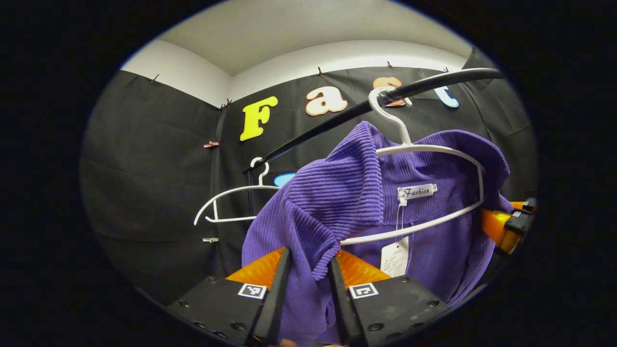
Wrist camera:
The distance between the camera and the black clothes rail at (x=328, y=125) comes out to 7.9 in.
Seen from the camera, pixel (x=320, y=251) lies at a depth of 4.3 in.
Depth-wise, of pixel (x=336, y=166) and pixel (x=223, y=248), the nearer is pixel (x=336, y=166).
